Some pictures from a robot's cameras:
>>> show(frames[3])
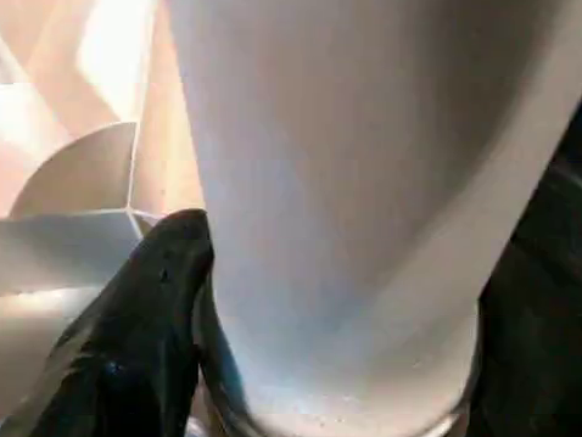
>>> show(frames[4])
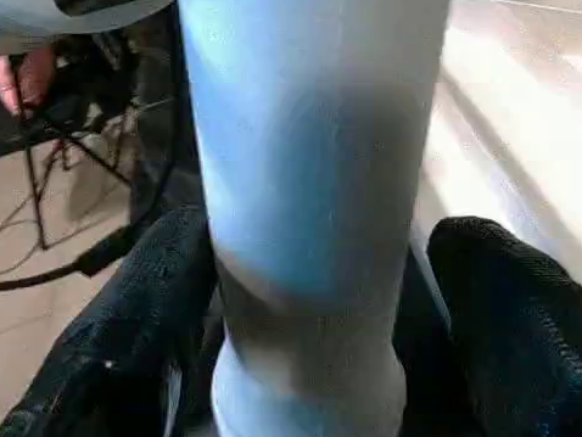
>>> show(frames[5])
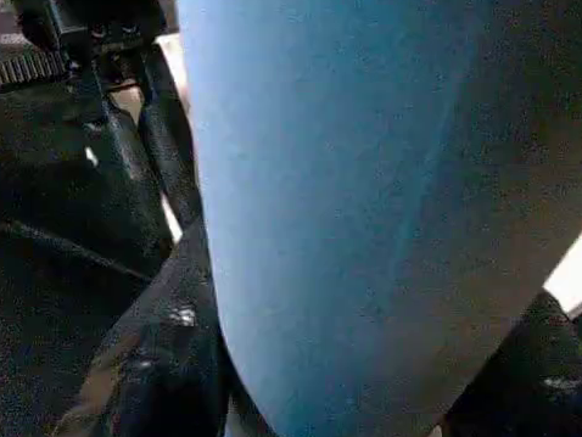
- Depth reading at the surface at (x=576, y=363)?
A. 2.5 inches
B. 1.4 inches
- A
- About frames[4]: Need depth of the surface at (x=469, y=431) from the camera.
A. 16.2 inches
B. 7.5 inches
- B
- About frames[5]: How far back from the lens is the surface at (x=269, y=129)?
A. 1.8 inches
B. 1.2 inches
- A
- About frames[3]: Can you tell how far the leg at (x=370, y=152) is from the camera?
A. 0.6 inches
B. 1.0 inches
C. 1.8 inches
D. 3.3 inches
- C
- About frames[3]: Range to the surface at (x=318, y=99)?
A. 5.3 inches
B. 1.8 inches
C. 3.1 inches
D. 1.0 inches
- B
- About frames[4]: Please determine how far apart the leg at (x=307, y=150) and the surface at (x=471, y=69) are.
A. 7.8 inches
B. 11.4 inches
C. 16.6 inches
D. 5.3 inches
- B
